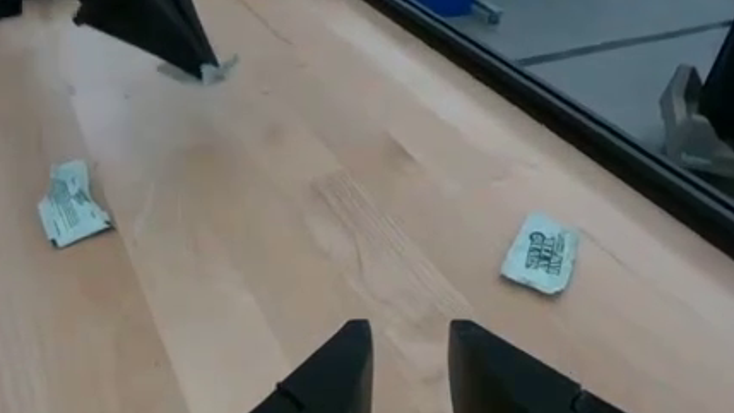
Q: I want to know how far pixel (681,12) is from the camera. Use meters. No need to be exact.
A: 3.12 m.
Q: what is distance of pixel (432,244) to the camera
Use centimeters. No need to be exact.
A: 31 cm.
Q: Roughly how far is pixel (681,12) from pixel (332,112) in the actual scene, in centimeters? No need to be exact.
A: 337 cm.
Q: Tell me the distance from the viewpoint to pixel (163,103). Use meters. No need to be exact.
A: 0.40 m.
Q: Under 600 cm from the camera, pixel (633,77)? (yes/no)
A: Yes.
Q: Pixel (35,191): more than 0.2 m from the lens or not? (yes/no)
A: Yes.
